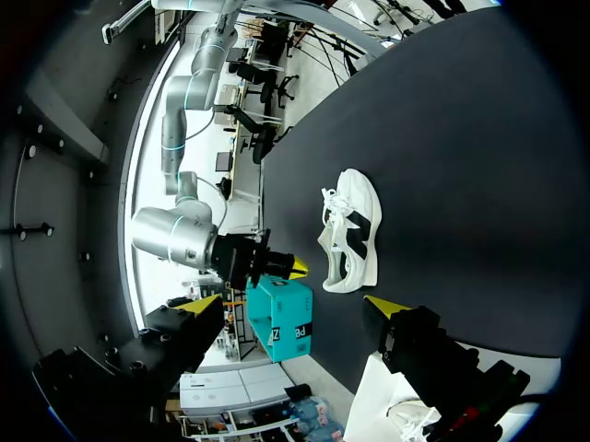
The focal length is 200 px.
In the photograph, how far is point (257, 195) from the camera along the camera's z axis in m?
3.51

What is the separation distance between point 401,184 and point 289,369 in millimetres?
3378

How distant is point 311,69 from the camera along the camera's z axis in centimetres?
210.9

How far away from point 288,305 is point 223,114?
3.72 meters

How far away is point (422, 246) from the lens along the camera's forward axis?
31.0cm

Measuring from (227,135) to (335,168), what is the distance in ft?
11.01

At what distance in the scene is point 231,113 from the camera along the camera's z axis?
2.27 metres

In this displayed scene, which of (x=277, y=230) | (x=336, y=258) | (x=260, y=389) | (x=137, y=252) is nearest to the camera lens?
(x=336, y=258)

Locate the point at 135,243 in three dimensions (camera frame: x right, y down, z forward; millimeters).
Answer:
(-317, 36, 298)

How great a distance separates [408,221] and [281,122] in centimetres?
322.7

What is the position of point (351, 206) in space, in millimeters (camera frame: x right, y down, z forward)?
(131, -43, 419)

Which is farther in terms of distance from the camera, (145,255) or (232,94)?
(232,94)

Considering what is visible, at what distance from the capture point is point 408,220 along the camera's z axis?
341mm

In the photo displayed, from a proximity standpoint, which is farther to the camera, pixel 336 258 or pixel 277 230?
pixel 277 230

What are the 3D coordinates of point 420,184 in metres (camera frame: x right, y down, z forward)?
(0.247, -0.080, 0.312)

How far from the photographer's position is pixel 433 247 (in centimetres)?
28.7

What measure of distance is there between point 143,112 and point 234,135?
192.2cm

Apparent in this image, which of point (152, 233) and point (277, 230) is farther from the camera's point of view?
point (277, 230)

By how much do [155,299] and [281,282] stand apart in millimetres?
3320

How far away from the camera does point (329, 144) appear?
583 millimetres

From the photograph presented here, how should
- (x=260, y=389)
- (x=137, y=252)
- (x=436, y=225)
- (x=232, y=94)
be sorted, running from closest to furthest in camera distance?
(x=436, y=225) < (x=260, y=389) < (x=137, y=252) < (x=232, y=94)

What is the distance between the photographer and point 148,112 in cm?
234.3

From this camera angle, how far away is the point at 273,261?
1.228 feet
